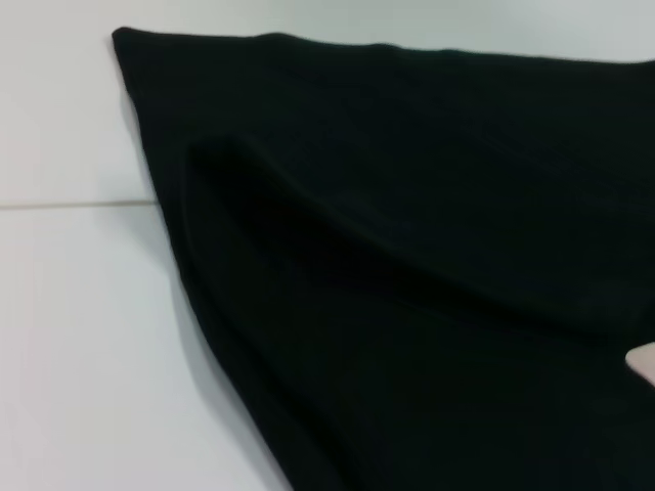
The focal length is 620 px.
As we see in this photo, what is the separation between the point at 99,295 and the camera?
0.821 feet

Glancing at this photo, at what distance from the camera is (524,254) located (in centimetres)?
32.8

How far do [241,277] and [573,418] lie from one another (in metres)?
0.147

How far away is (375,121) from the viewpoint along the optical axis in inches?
16.17

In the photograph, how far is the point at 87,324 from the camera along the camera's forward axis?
23.8 cm

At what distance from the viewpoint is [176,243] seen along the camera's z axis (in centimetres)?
28.1

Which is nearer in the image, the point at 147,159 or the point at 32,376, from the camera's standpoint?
the point at 32,376

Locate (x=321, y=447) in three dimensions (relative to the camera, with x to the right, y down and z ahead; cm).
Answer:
(0.0, 6.9, 21.7)

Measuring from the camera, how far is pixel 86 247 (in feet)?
0.884

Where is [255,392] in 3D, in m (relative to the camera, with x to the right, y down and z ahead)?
(-0.024, 0.053, 0.229)

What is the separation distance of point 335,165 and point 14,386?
0.680ft

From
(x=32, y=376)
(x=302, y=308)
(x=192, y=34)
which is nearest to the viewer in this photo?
(x=32, y=376)

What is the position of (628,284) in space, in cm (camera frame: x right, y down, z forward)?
(15.7, 1.9, 32.2)

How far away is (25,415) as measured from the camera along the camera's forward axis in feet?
0.672

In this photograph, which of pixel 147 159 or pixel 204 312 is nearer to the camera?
pixel 204 312

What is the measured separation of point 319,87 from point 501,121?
0.421 ft

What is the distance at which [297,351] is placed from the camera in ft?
0.797

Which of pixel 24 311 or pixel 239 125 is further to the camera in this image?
pixel 239 125

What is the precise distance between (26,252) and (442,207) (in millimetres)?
212

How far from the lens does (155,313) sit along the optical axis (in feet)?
0.818

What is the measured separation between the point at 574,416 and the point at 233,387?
13.6 centimetres

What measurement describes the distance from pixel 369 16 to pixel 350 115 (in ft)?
0.594

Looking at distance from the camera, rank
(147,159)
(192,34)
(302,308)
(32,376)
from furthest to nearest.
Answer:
(192,34) > (147,159) > (302,308) > (32,376)
